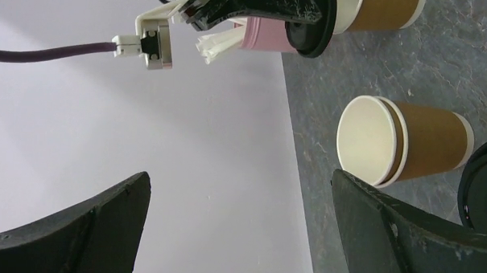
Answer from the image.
the black lid @ (483, 190) fingertip range = 147 mm
